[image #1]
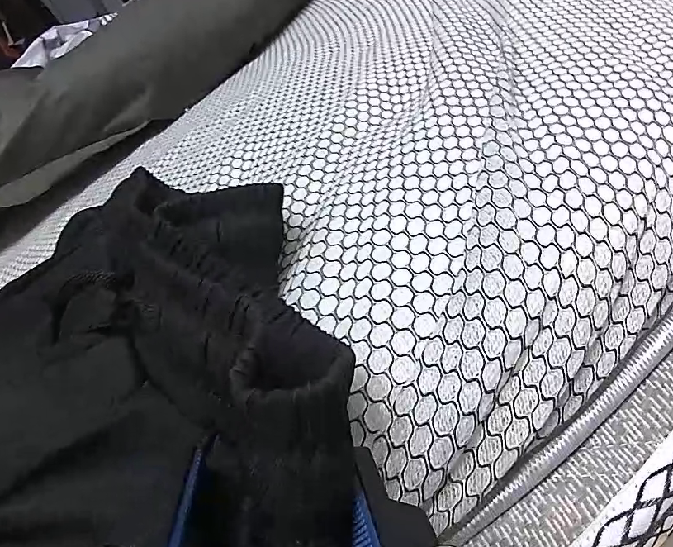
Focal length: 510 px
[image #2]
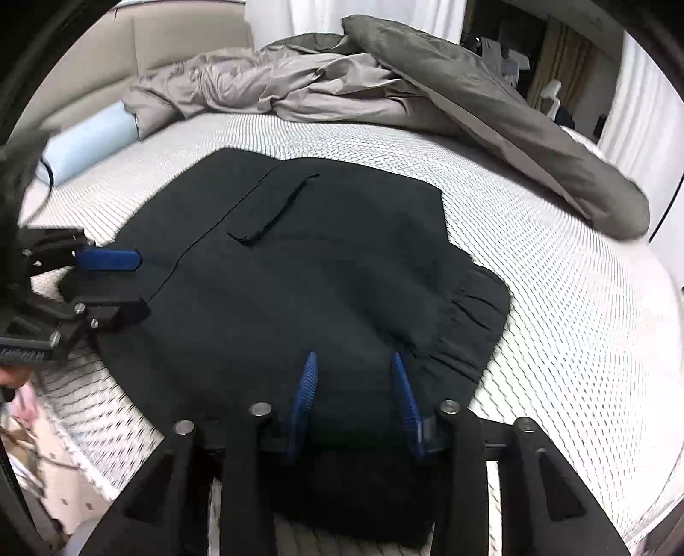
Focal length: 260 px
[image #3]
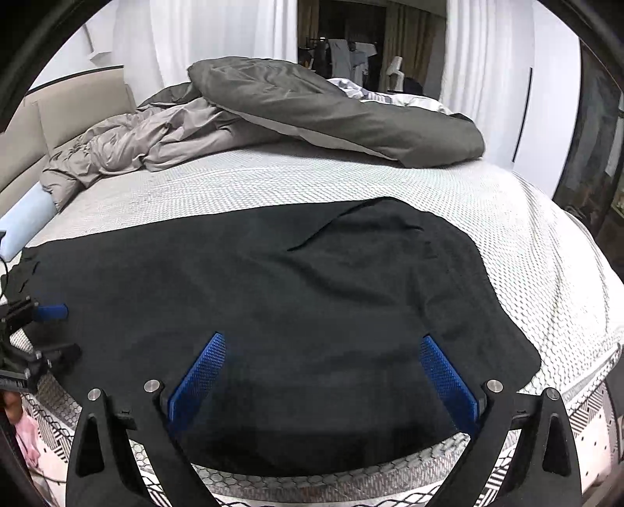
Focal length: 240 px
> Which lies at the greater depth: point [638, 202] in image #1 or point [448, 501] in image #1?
point [638, 202] in image #1
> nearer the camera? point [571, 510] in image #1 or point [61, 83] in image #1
point [571, 510] in image #1
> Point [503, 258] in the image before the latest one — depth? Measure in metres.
0.232
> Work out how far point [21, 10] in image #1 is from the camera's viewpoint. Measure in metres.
2.822
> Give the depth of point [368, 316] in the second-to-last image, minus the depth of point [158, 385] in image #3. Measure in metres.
0.081
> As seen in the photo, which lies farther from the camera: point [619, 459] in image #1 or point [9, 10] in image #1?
point [9, 10] in image #1
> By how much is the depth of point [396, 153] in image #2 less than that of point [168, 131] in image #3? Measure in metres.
0.215
